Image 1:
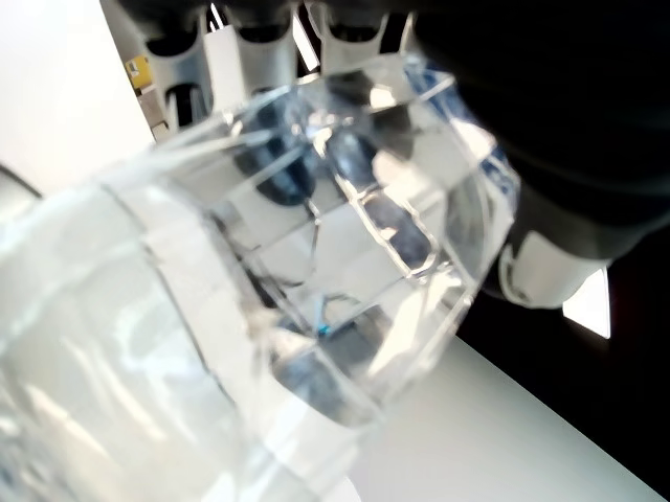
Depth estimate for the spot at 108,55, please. 51.8 cm
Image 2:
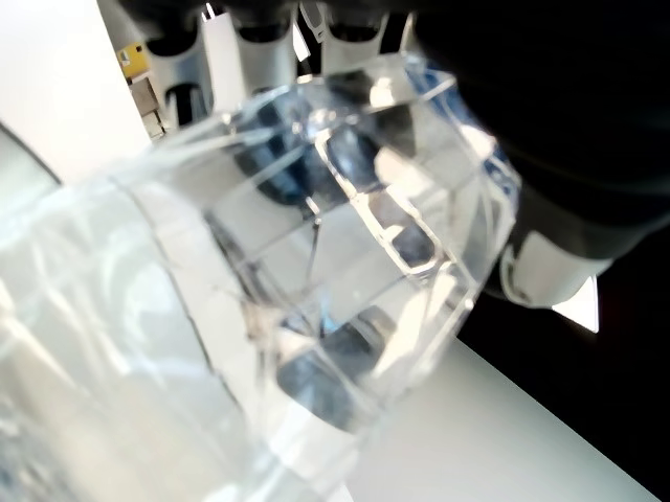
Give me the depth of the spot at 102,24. 50.5 cm
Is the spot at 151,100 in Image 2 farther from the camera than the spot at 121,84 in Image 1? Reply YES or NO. YES
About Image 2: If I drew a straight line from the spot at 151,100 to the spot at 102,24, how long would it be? 530.8 cm
